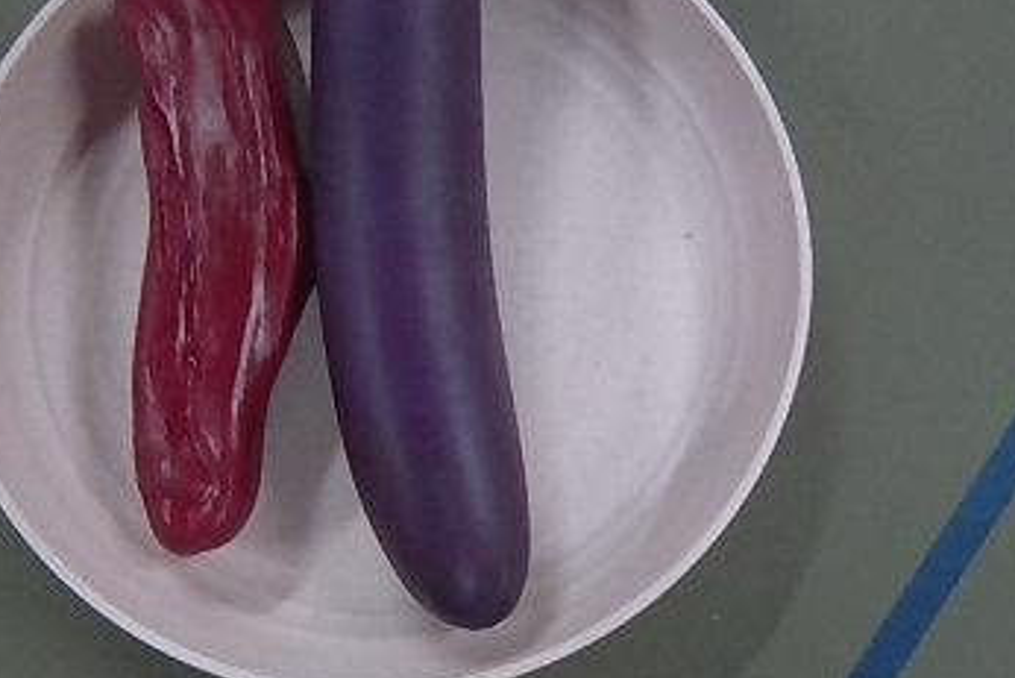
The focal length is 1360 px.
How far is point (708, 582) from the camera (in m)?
0.33
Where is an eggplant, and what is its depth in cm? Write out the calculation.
Position in the image: (397, 110)
Opposite edges: (313, 194), (486, 184)
Span in the image = sqrt((486 - 313)^2 + (194 - 184)^2) = 173 px
Actual span: about 3.7 cm
Depth = focal length * actual span / span in the image = 1360 * 3.7 / 173 = 29.1 cm
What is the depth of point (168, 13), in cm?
30.0
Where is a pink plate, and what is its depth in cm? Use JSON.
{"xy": [652, 242], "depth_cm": 33.3}
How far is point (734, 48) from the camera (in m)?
0.32
